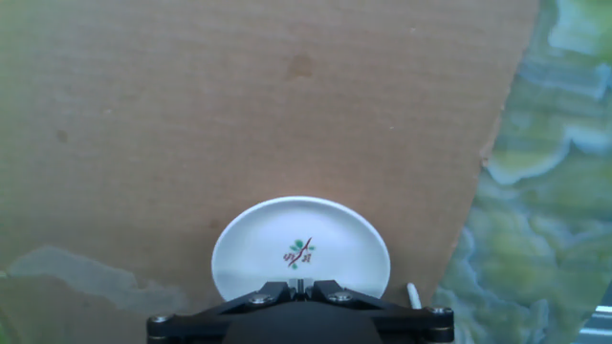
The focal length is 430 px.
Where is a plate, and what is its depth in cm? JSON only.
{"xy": [298, 238], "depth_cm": 24.9}
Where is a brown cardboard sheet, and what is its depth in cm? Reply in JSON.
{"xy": [192, 108], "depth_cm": 22.1}
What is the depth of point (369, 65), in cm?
20.8
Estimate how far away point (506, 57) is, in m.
0.207
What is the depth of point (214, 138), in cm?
22.9
